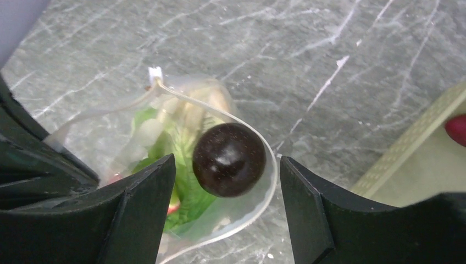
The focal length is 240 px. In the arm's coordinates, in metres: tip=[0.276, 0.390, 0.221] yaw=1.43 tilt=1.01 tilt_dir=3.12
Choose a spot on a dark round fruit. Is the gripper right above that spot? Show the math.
Dark round fruit: pixel (228, 156)
Going straight down, the gripper lands at: (238, 160)
Gap right in the image ≈ -0.007 m
Gap up in the image ≈ 0.003 m
Image right, in the arm's axes = (cos(yaw), sin(yaw)) = (cos(1.43), sin(1.43)) = (0.140, 0.990)
Image up, in the arm's axes = (-sin(yaw), cos(yaw)) = (-0.990, 0.140)
Move = gap right × image right + gap up × image up = -0.007 × (0.140, 0.990) + 0.003 × (-0.990, 0.140) = (-0.004, -0.007) m
Goal = tip + move = (0.276, 0.390) + (-0.004, -0.007) = (0.272, 0.383) m
Length of the move = √((-0.004)² + (-0.007)²) = 0.008 m
Lined up (within 0.02 m)? 0.008 < 0.02, so yes
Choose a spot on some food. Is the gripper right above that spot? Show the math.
Food: pixel (455, 126)
Going straight down, the gripper lands at: (238, 160)
Gap right in the image ≈ 0.238 m
Gap up in the image ≈ 0.041 m
Image right, in the arm's axes = (cos(yaw), sin(yaw)) = (cos(1.43), sin(1.43)) = (0.140, 0.990)
Image up, in the arm's axes = (-sin(yaw), cos(yaw)) = (-0.990, 0.140)
Move = gap right × image right + gap up × image up = 0.238 × (0.140, 0.990) + 0.041 × (-0.990, 0.140) = (-0.007, 0.241) m
Goal = tip + move = (0.276, 0.390) + (-0.007, 0.241) = (0.269, 0.631) m
Length of the move = √((-0.007)² + 0.241²) = 0.241 m
Lined up (within 0.02 m)? 0.241 ≥ 0.02, so no
